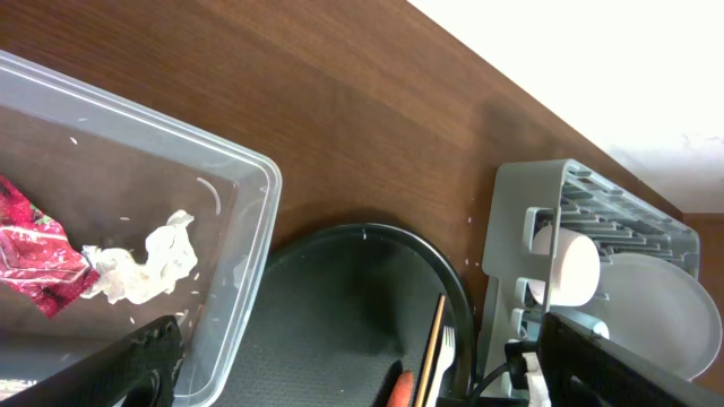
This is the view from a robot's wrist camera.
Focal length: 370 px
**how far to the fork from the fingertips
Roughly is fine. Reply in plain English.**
The distance separating the fork from the fingertips is 432 mm.

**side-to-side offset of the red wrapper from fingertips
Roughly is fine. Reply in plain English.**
Laterally, the red wrapper lies away from the gripper tips by 233 mm left.

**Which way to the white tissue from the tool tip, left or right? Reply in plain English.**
The lateral correction needed for the white tissue is to the left.

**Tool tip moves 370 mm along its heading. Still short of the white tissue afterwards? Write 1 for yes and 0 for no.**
0

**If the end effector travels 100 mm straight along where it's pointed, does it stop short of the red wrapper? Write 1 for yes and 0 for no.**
1

